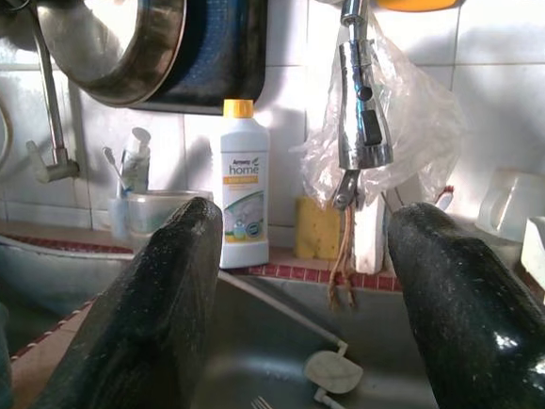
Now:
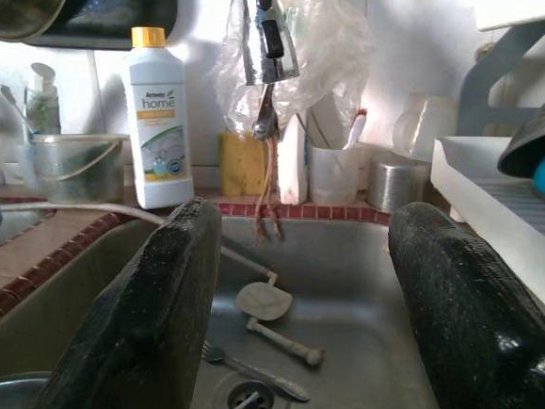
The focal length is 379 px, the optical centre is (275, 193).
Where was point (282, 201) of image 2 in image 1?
[357, 269]
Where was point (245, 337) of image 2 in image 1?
out of view
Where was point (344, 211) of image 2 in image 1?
hidden
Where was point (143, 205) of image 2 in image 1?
[221, 265]
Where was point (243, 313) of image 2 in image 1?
[310, 382]
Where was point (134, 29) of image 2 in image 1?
[226, 101]
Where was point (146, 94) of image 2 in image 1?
[233, 161]
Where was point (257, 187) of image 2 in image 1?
[331, 251]
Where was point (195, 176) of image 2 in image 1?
[270, 238]
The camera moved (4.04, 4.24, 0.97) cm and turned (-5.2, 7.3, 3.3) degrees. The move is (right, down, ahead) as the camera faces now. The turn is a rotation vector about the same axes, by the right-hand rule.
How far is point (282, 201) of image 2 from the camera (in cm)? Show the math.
Match in image 1: (357, 269)
Lens distortion: small
Corrected for the turn = (357, 269) rotated by (5.2, -7.3, -3.3) degrees = (310, 229)
Disparity in x = 310 - 282 = 28 px
Pixels from centre = 310 - 275 = 35 px
Depth = (focal length * move right - pixels from centre * move ahead) / disparity = (379 * 4.04 - 35 * 0.97) / 28 = (1531.16 - 33.95) / 28 = 1497.21 / 28 = 53.5 cm
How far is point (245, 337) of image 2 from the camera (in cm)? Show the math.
Match in image 1: out of view, so can't triangulate
Depth by eye ≈ 50.3 cm
